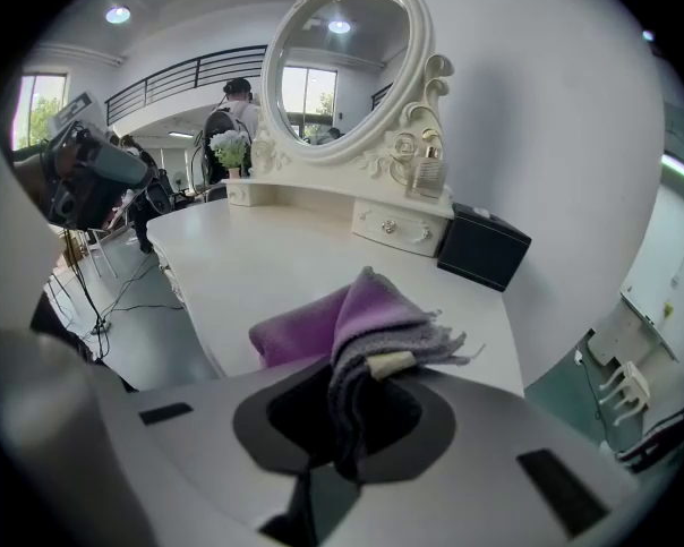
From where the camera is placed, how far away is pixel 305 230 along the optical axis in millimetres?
362

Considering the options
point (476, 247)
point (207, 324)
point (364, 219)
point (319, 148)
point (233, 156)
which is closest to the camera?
point (207, 324)

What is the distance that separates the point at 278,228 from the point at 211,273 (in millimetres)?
187

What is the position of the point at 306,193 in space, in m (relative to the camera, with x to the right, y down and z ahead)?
(-0.113, -0.253, 0.505)

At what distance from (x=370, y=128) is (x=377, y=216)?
0.230 meters

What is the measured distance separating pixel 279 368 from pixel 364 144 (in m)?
0.452

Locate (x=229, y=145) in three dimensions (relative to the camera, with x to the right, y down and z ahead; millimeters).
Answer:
(-450, -506, 514)

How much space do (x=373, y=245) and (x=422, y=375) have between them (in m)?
0.269

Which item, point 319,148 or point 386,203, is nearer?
point 386,203

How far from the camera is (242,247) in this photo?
0.942ft

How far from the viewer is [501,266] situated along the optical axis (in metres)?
0.201

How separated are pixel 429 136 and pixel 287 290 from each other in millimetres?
397

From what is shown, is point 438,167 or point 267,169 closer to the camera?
point 438,167

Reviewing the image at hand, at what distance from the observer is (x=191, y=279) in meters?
0.204

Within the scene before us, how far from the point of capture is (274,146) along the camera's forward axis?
48.9 centimetres

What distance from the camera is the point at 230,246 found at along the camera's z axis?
0.940ft

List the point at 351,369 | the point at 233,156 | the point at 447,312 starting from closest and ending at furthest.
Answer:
the point at 351,369
the point at 447,312
the point at 233,156

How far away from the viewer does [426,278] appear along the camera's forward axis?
238 millimetres

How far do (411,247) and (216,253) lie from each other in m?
0.348

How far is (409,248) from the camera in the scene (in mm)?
294

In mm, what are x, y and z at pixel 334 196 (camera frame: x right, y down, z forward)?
(-22, -218, 460)

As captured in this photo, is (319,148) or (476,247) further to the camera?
(319,148)

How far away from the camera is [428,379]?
0.067 m
